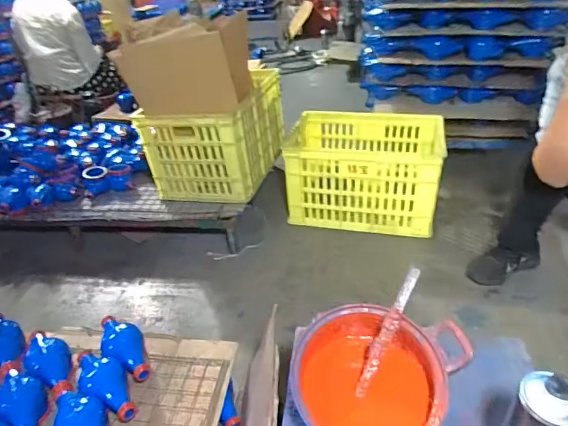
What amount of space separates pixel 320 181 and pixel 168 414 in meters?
0.854

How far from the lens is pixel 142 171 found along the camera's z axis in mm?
1611

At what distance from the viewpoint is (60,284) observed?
1349mm

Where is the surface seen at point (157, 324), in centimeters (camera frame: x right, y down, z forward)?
(-36.1, 31.8, 117.9)

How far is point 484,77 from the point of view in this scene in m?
1.609

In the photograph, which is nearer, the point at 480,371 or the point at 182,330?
the point at 480,371

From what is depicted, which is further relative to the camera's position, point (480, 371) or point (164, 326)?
point (164, 326)

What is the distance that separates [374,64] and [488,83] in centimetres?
45.4

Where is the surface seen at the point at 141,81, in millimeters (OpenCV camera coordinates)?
(-422, -391, 1227)

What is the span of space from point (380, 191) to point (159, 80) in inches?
30.65

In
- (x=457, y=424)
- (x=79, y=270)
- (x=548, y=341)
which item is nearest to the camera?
(x=457, y=424)

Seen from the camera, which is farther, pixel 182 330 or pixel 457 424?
pixel 182 330

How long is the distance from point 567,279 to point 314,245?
0.734 m

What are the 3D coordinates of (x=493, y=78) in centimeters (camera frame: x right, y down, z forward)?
(81.0, -52.1, 160.1)

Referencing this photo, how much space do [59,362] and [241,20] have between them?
3.327ft

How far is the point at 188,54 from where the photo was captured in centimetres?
118.6

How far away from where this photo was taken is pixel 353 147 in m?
1.638

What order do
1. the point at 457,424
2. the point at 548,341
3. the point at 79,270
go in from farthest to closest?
the point at 79,270, the point at 548,341, the point at 457,424

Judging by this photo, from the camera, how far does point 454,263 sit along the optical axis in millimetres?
1269

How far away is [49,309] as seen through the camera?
1.272 m

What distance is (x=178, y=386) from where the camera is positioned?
86.8 centimetres

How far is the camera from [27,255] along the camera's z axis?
1.397m

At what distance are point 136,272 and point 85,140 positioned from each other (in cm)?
79.8
